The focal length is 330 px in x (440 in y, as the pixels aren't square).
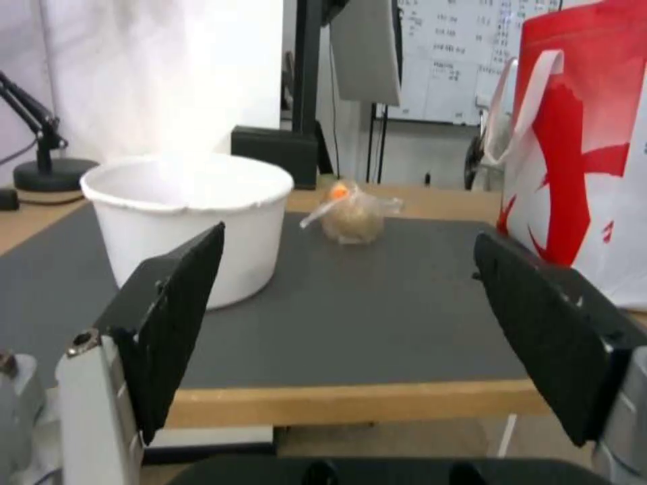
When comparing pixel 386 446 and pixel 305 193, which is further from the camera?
pixel 386 446

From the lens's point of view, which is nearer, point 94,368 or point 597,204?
point 94,368

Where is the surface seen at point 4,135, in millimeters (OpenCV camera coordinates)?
(-742, -182, 748)

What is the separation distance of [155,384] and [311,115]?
3.161 feet

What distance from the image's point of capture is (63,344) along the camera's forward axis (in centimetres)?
28.3

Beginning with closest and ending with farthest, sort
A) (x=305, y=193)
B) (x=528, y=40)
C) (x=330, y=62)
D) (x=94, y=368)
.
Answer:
(x=94, y=368) < (x=528, y=40) < (x=305, y=193) < (x=330, y=62)

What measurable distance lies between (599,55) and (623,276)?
207 millimetres

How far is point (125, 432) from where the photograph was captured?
0.07 m

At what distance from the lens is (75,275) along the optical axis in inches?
14.69

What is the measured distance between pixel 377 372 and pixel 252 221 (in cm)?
16.0

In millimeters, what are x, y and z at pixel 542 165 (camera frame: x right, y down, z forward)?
(316, -82, 470)

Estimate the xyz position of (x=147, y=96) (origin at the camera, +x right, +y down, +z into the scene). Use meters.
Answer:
(-0.435, -0.267, 0.798)

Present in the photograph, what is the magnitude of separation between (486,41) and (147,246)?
3308mm

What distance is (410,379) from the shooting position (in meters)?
0.29

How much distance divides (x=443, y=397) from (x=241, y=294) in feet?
0.70

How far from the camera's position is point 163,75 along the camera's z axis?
2.591 feet

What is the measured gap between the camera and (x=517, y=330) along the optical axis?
99mm

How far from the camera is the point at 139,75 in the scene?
784mm

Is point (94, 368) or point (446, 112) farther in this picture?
point (446, 112)

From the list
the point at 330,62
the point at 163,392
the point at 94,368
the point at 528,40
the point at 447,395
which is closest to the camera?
the point at 94,368

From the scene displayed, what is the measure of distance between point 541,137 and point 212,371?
49.0 centimetres

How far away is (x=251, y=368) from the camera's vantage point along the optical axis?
284mm

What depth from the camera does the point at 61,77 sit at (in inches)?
30.15
